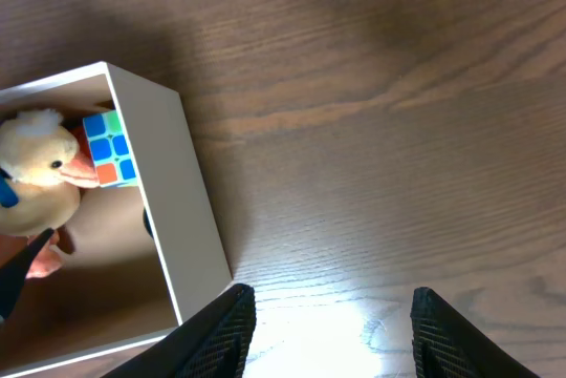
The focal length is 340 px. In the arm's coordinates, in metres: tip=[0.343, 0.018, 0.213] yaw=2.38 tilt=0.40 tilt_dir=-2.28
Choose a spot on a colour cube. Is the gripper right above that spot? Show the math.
Colour cube: at (109, 150)
Spot straight below the gripper: (338, 217)
Gap right in the picture ≈ -0.176 m
Gap up in the picture ≈ 0.057 m
Picture right, in the arm's axes = (cos(yaw), sin(yaw)) = (cos(2.38), sin(2.38)) = (-0.724, 0.690)
Picture up, in the arm's axes = (-sin(yaw), cos(yaw)) = (-0.690, -0.724)
Move = gap right × picture right + gap up × picture up = -0.176 × (-0.724, 0.690) + 0.057 × (-0.690, -0.724) = (0.088, -0.163) m
New position = tip + move = (0.343, 0.018) + (0.088, -0.163) = (0.431, -0.145) m
Distance to move = √(0.088² + (-0.163)²) = 0.185 m
Lined up (within 0.02 m)? 0.185 ≥ 0.02, so no
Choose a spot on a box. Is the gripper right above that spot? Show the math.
Box: at (135, 282)
Spot straight below the gripper: (338, 217)
Gap right in the picture ≈ -0.195 m
Gap up in the picture ≈ -0.064 m
Picture right, in the arm's axes = (cos(yaw), sin(yaw)) = (cos(2.38), sin(2.38)) = (-0.724, 0.690)
Picture up, in the arm's axes = (-sin(yaw), cos(yaw)) = (-0.690, -0.724)
Move = gap right × picture right + gap up × picture up = -0.195 × (-0.724, 0.690) + (-0.064) × (-0.690, -0.724) = (0.185, -0.088) m
New position = tip + move = (0.343, 0.018) + (0.185, -0.088) = (0.528, -0.070) m
Distance to move = √(0.185² + (-0.088)²) = 0.205 m
Lined up (within 0.02 m)? 0.205 ≥ 0.02, so no
